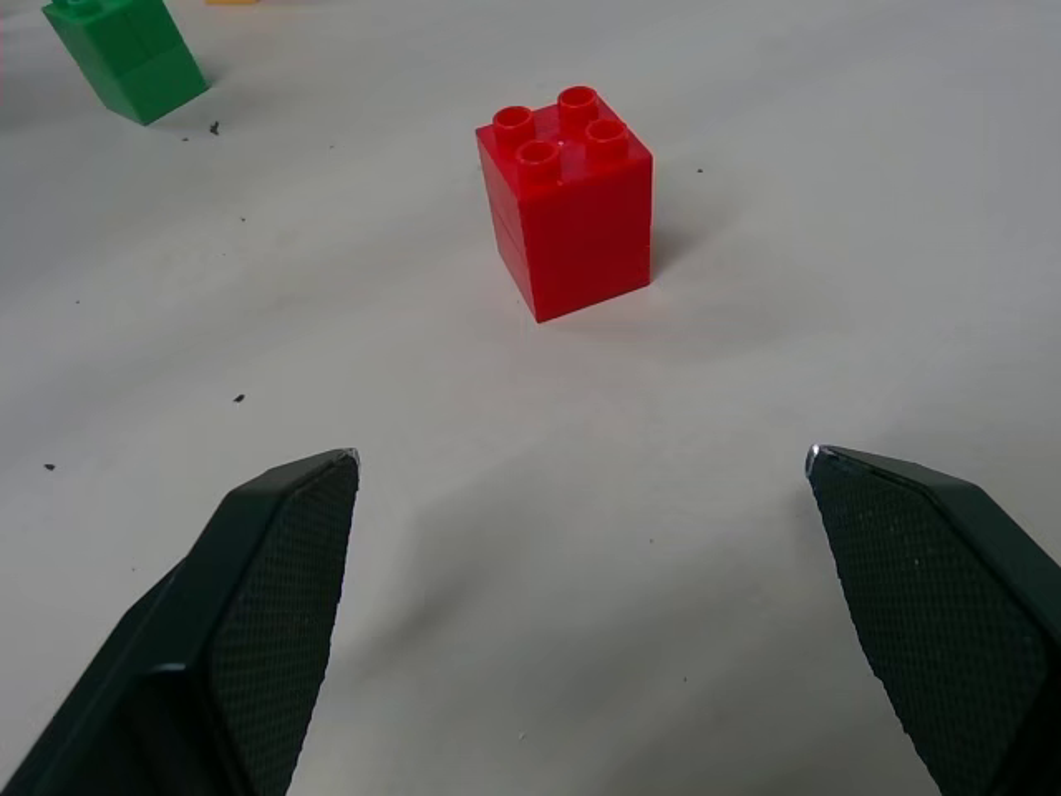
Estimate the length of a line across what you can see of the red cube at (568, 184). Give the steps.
Actual size ≈ 4.6 cm
Endpoints: (545, 108), (604, 299)
Size in pixels = √((604 - 545)² + (299 - 108)²) = 200 px
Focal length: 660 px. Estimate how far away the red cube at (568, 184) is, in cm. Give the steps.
Distance from the camera = focal length · actual size / size in pixels = 660 · 4.6 / 200 = 15.2 cm
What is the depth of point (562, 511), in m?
0.125
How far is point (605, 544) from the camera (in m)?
0.119
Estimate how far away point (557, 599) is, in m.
0.114
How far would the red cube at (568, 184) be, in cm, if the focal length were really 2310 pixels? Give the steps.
Distance from the camera = focal length · actual size / size in pixels = 2310 · 4.6 / 200 = 53.1 cm
